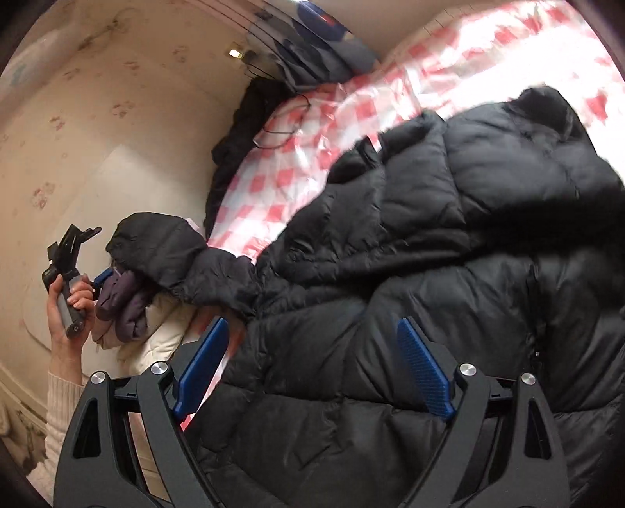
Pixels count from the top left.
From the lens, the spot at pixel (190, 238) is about 44 cm away.
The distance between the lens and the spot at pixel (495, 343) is 9 cm.
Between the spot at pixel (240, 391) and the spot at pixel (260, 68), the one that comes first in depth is the spot at pixel (240, 391).
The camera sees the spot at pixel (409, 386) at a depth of 13 cm.
